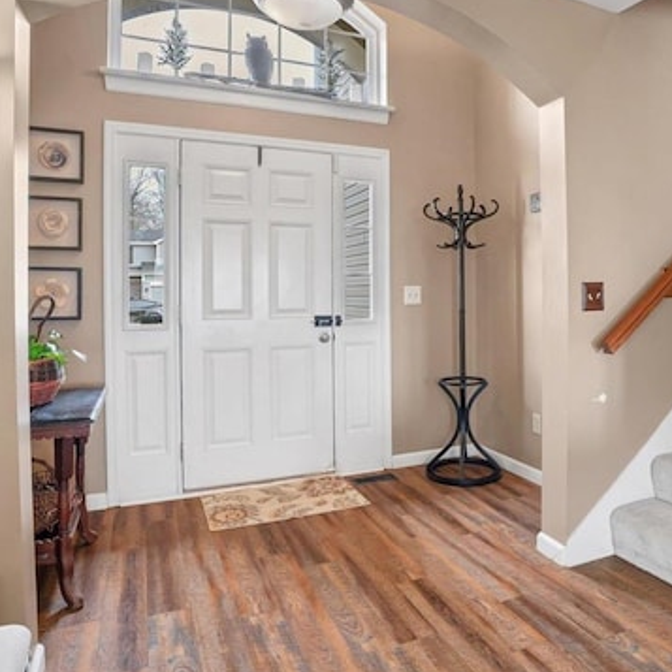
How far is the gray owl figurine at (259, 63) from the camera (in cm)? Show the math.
Edge pixels: (259, 35), (259, 86)
Actual span: about 32.1 cm
Apparent span = 86 - 35 = 51 px
Focal length: about 570 px
Depth = focal length * actual span / apparent span = 570 * 32.1 / 51 = 358.8 cm
